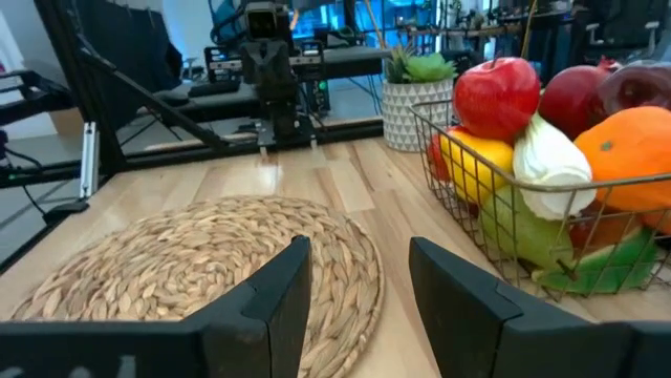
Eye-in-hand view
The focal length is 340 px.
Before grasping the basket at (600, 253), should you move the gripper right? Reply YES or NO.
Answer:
YES
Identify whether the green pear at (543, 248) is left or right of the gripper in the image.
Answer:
Right, I think.
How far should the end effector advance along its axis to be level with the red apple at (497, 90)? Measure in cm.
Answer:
About 24.4 cm along the axis.
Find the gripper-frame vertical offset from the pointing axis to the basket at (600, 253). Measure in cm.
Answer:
Move 9.0 cm down.
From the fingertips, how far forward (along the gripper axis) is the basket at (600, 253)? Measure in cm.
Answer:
Estimated 14.4 cm.
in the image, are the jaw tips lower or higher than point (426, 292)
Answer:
In the image, the jaw tips appear higher than point (426, 292).
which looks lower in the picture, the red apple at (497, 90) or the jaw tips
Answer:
The jaw tips are lower in the picture.
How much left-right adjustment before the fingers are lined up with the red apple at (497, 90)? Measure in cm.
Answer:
It's 14.7 cm right.
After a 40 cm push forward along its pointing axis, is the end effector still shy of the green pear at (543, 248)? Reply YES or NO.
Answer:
NO
